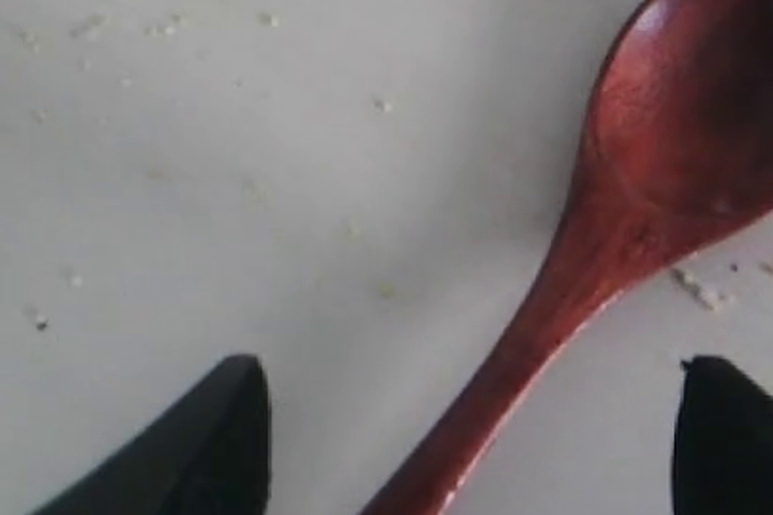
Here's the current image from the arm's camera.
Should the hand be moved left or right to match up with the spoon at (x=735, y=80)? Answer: Right for the spoon at (x=735, y=80).
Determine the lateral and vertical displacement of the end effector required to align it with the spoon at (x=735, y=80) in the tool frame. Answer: Move the gripper 4.4 centimetres to the right and 3.1 centimetres up.
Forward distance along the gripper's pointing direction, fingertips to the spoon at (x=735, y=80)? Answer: 5.2 centimetres more.
